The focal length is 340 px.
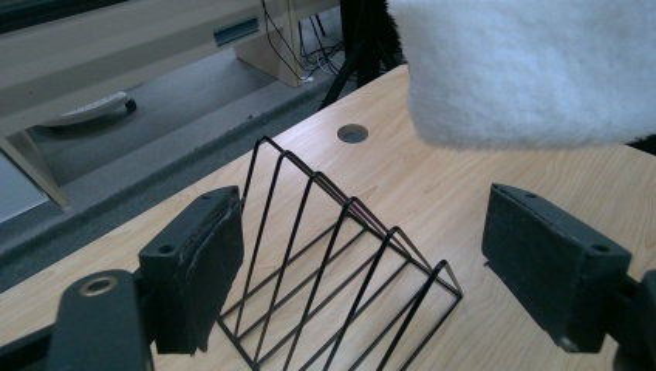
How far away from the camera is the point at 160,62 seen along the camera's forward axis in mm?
1251

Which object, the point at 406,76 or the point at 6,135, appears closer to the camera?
the point at 406,76

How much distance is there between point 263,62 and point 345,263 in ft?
5.677

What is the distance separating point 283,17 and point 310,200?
140.2 cm

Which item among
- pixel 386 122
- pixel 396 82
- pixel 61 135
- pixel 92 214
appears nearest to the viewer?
pixel 386 122

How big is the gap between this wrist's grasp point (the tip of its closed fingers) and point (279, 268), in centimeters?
27.5

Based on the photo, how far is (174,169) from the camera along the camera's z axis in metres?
1.368

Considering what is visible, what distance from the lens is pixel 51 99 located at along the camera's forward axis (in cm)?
107.3

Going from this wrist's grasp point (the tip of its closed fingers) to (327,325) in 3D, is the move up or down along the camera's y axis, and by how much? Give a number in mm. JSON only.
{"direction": "down", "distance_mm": 128}

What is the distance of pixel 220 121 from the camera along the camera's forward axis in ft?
5.178

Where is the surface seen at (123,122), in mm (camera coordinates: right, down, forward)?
(-986, -302, 1602)

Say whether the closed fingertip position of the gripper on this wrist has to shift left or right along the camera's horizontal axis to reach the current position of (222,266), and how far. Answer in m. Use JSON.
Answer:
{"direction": "left", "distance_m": 0.036}

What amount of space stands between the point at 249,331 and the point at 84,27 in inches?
46.30

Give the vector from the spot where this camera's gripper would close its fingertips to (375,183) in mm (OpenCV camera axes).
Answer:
(54, -11, 342)

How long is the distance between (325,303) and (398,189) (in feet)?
0.598

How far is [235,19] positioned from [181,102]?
1.807 feet

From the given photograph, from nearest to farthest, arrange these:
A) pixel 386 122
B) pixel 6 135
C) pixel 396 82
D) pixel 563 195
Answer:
pixel 563 195, pixel 386 122, pixel 396 82, pixel 6 135

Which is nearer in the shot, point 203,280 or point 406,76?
point 203,280

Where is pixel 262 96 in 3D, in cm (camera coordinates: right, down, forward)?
(-33.9, -45.7, 171.9)

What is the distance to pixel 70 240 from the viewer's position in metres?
1.148

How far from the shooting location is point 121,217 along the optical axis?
1209mm

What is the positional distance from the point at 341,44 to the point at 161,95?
1.092 metres

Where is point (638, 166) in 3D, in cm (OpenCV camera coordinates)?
(42.6, -2.7, 45.8)

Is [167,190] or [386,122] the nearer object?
[386,122]

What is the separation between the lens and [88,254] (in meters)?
0.396

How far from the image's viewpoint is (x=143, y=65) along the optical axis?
3.985 ft

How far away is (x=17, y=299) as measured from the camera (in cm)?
35.9
